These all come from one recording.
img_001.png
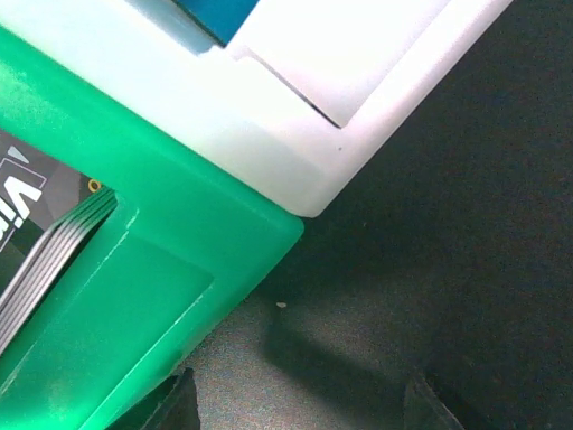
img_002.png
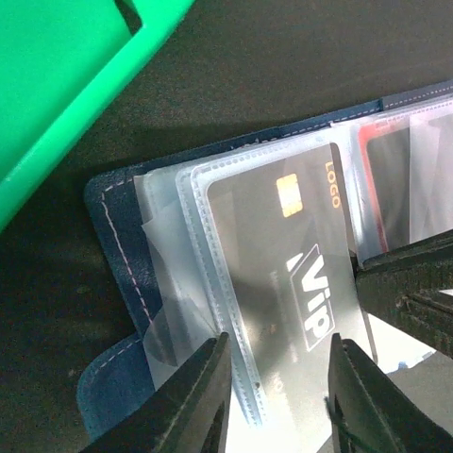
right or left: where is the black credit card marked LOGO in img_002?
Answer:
Right
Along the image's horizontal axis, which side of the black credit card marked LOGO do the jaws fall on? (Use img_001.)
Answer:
Right
